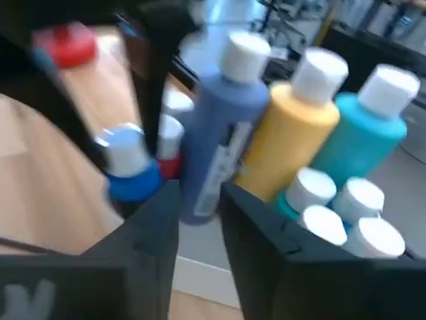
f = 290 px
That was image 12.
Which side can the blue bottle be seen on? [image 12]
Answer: right
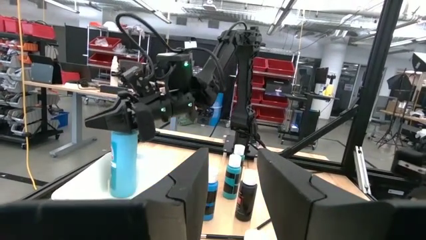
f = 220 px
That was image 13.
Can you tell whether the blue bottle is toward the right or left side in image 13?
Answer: left
